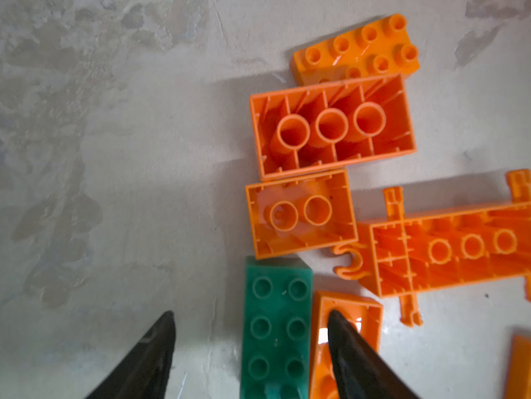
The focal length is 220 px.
Which sideways error, left or right from the camera's view, does the gripper have when the orange neighbour is the reference?
Left

When packing items in order from the camera's right side to its left side, would the gripper be packed after the orange neighbour?
Yes

